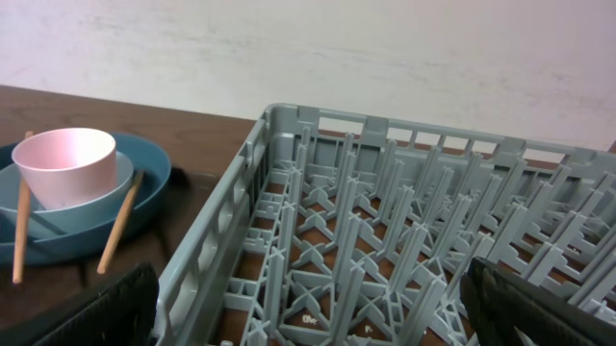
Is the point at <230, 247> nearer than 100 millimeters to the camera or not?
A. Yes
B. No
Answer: B.
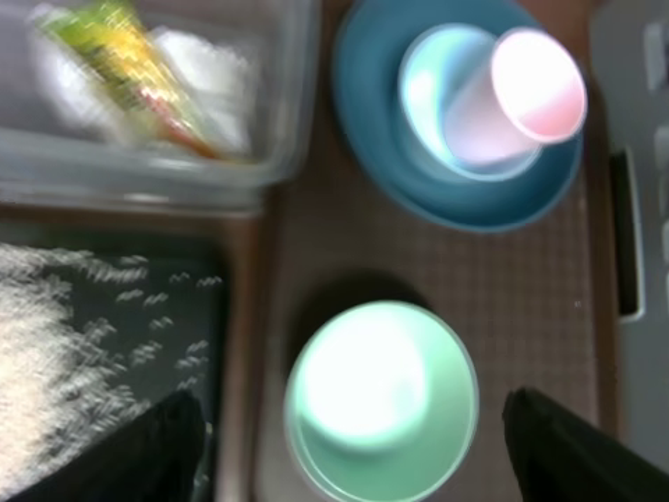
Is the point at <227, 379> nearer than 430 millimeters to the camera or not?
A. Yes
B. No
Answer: A.
